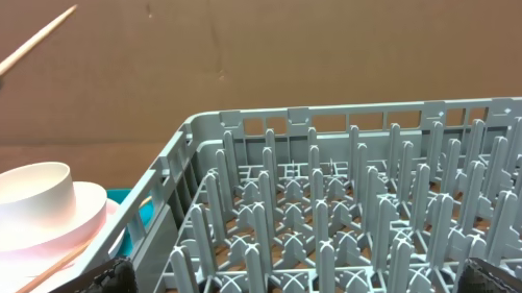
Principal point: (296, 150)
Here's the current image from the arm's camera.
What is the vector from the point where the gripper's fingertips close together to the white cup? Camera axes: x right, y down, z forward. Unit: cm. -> (-24.4, 0.8, 20.6)
